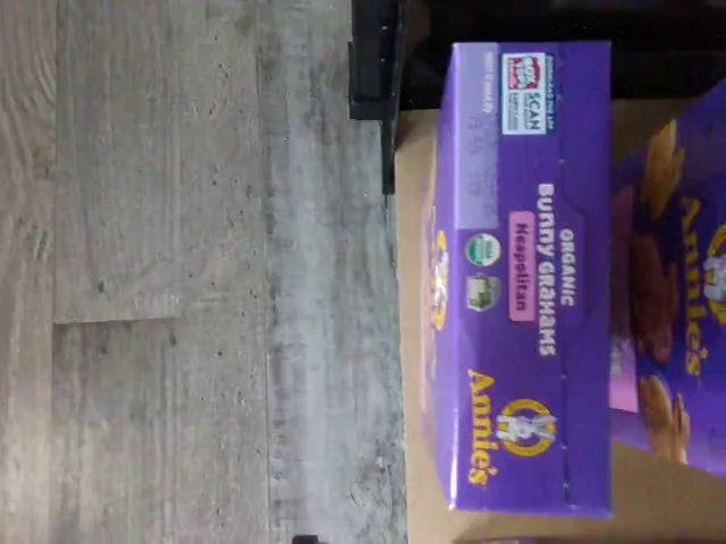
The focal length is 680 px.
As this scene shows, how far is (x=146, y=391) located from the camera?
457 mm

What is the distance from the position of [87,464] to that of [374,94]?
30.7 cm

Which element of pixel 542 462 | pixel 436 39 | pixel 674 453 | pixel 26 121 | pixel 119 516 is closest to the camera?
pixel 542 462

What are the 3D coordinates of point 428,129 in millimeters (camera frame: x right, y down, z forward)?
(33, -92, 407)

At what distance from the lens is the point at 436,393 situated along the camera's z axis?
0.790 feet

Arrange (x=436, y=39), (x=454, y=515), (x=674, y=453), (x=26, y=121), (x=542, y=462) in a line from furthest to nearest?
(x=26, y=121) > (x=454, y=515) > (x=436, y=39) > (x=674, y=453) > (x=542, y=462)

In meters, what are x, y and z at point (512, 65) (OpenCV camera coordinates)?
(0.041, -0.065, 0.203)

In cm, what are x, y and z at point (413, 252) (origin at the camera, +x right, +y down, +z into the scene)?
(2.4, -1.9, 39.9)

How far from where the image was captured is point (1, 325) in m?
0.461

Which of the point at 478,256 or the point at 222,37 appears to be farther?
the point at 222,37

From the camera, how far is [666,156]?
0.281 metres

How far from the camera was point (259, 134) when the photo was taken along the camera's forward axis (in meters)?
0.484

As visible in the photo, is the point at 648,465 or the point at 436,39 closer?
the point at 436,39

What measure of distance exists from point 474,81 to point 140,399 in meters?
0.342

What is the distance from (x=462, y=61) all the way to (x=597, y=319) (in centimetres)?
8.5

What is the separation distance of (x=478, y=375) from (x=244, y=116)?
0.348 metres

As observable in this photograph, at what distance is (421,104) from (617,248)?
0.151 meters

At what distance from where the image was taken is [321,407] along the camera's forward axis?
459mm

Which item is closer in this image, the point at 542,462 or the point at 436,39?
the point at 542,462

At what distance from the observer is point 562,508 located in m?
0.188

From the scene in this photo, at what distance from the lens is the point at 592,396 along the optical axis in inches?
7.55

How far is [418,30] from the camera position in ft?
1.118

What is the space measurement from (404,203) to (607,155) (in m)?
0.211
